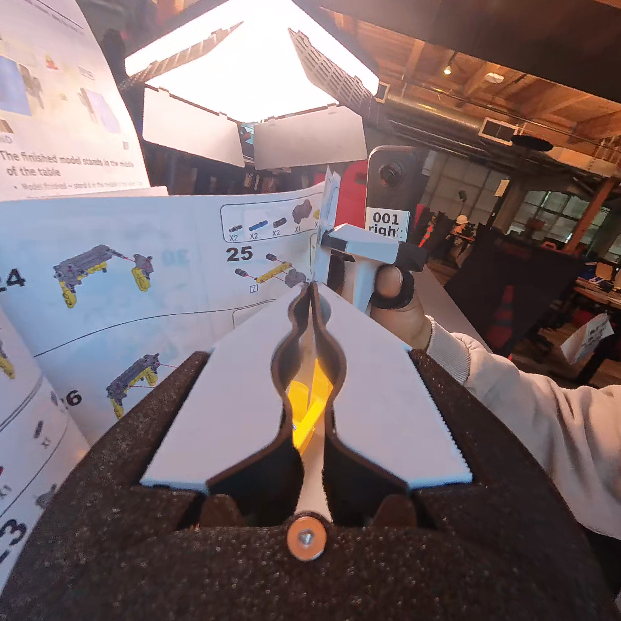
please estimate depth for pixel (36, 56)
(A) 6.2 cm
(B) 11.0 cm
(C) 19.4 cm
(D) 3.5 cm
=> (C)
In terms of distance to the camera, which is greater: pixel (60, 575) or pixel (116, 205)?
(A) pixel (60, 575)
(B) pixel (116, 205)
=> (B)
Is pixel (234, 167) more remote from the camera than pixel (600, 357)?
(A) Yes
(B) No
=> (B)
